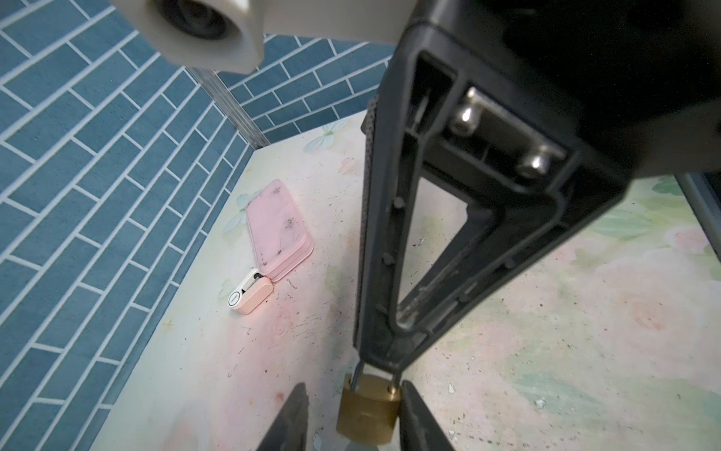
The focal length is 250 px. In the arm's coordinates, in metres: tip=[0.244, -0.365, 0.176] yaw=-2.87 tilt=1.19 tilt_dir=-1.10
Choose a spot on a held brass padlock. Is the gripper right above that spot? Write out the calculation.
Held brass padlock: pixel (368, 409)
Where the gripper would land: (348, 393)
Error right in the picture ≈ 0.008 m
Error up in the picture ≈ -0.005 m
Picture right, in the arm's axes = (cos(yaw), sin(yaw)) = (cos(-2.87), sin(-2.87)) = (-0.963, -0.268)
Picture up, in the arm's axes = (-sin(yaw), cos(yaw)) = (0.268, -0.963)
Move = error right * picture right + error up * picture up = 0.008 * (-0.963, -0.268) + (-0.005) * (0.268, -0.963) = (-0.009, 0.003) m
Target = tip + move = (0.244, -0.365) + (-0.009, 0.003) = (0.235, -0.362) m
Distance to move = sqrt((-0.009)^2 + 0.003^2) = 0.009 m
Lined up (within 0.02 m)? 0.009 < 0.02, so yes
